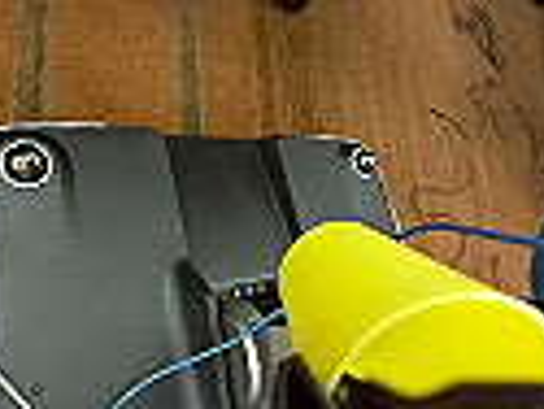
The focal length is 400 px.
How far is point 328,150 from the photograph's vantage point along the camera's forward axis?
70.3 centimetres

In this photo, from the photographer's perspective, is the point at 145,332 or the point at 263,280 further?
the point at 263,280

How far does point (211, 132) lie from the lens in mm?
897

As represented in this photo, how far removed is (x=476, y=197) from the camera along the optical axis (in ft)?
4.93

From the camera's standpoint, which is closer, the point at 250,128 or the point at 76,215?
the point at 76,215

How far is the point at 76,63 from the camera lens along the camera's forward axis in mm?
746

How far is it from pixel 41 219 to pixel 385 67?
1222 millimetres

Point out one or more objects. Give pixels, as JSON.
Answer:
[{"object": "yellow bowl", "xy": [406, 315]}]

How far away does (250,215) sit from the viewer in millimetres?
579

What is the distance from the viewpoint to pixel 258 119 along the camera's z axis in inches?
38.90

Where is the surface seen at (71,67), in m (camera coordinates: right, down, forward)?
(-0.390, -0.268, 0.739)

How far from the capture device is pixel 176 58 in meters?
0.88

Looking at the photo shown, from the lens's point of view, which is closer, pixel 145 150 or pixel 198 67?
pixel 145 150

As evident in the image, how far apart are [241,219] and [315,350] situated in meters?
0.43

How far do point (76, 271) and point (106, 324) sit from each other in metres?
0.07

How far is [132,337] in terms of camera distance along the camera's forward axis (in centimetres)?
40.7

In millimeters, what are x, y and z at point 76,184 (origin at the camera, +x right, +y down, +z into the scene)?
(-222, -22, 431)

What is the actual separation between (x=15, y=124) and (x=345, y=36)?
3.240 ft
